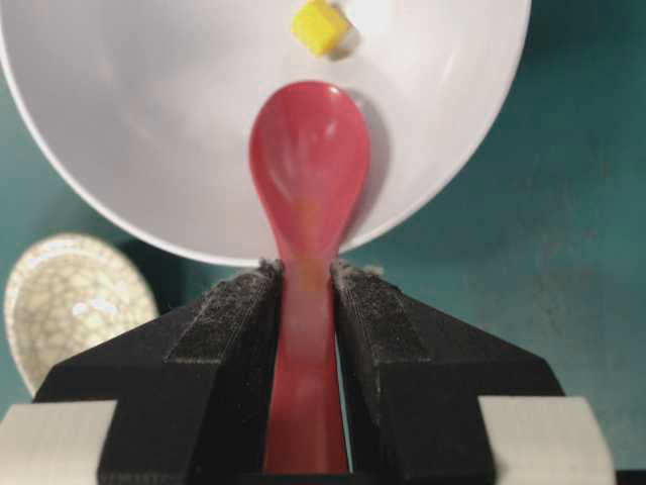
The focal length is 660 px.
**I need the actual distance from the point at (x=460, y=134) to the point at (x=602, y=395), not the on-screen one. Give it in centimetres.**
~13.4 centimetres

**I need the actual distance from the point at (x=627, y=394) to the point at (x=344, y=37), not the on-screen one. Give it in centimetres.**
~17.3 centimetres

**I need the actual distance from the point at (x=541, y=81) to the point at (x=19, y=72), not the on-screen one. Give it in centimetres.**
~17.7 centimetres

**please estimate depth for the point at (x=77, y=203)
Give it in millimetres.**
The camera is 275 millimetres from the point at (x=77, y=203).

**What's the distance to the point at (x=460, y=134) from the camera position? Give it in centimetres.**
About 18.5 centimetres.

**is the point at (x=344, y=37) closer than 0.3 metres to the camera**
yes

